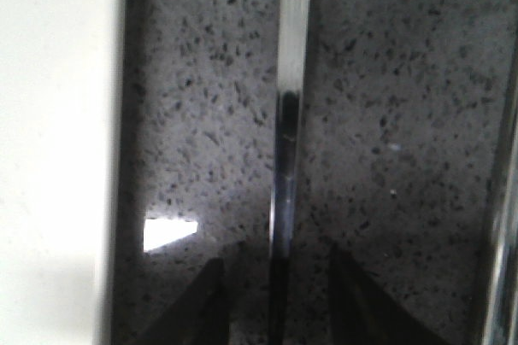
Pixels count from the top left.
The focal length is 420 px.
Input: what's the side-to-side gap from the fingers to the slim shiny utensil at column 500, row 271
Output: Should be 6.3 centimeters right.
Input: How deep is the slim shiny utensil at column 500, row 271 relative to the fingertips, in the gripper's pointing direction?
Output: Still 0.7 centimeters.
